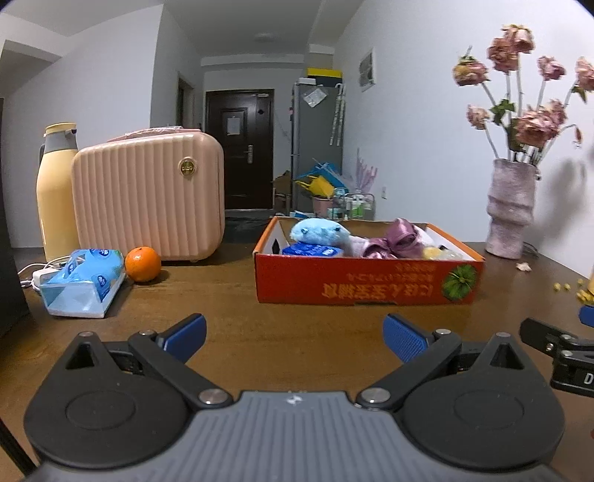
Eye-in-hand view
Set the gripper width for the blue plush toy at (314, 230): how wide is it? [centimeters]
4.0 centimeters.
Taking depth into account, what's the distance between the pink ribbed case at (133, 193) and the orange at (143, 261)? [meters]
0.129 meters.
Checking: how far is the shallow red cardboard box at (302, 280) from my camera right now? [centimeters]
35.1 centimeters.
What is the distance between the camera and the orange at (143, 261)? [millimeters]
392 millimeters.
